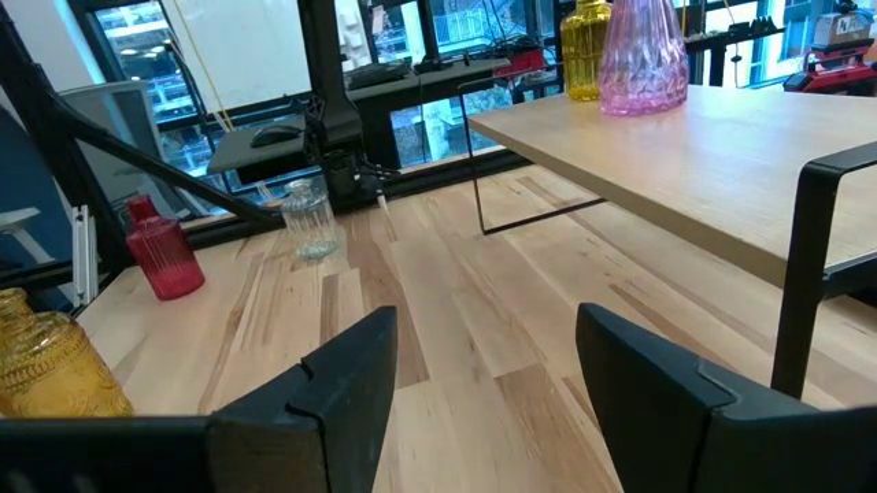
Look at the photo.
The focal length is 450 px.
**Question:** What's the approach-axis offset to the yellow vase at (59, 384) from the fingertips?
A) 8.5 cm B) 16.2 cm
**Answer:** B) 16.2 cm

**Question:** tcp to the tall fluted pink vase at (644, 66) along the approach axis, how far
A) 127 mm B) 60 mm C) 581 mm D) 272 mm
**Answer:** D) 272 mm

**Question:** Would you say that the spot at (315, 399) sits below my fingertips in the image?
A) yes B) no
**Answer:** A) yes

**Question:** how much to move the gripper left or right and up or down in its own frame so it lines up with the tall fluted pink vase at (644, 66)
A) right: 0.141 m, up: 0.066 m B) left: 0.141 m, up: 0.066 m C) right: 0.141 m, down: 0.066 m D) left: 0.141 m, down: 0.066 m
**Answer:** A) right: 0.141 m, up: 0.066 m

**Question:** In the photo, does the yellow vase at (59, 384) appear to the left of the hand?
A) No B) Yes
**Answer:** B) Yes

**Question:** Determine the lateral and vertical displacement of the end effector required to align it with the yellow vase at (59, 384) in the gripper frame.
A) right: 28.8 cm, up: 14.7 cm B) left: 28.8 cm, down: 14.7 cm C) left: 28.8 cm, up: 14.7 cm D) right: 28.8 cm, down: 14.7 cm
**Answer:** B) left: 28.8 cm, down: 14.7 cm

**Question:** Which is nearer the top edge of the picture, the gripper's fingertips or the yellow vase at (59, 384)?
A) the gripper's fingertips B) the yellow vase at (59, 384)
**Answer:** A) the gripper's fingertips

